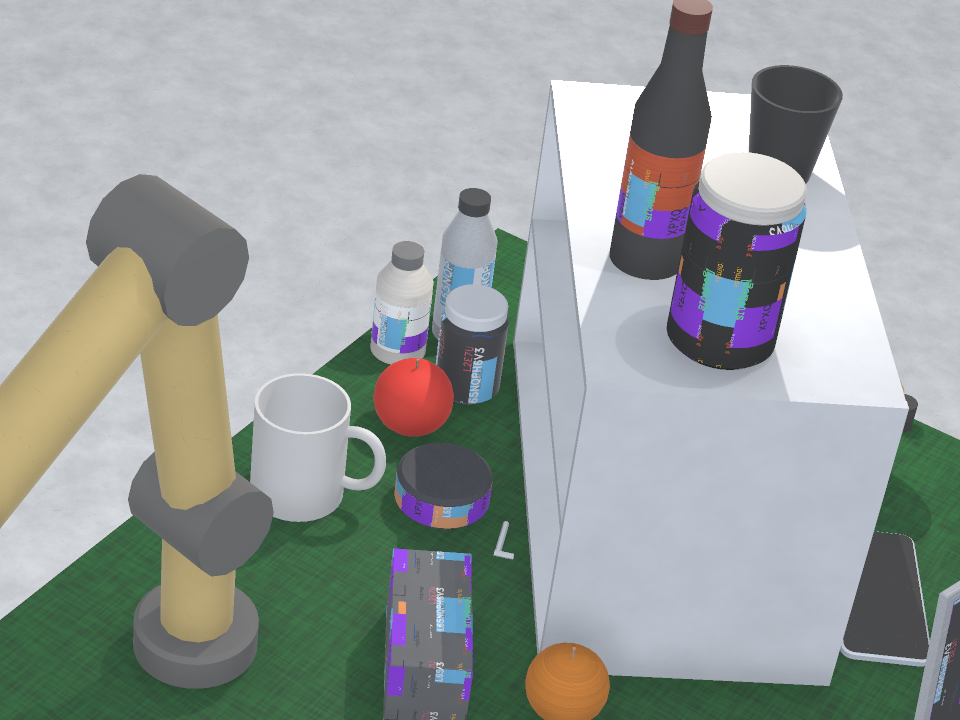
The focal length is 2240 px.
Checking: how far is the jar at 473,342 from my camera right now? about 2.06 metres
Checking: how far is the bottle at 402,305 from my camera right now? about 2.10 metres
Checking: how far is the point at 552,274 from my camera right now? about 2.02 metres
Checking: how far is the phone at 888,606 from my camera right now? about 1.94 metres
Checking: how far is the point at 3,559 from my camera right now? about 3.21 metres
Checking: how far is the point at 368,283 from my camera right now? about 3.84 metres
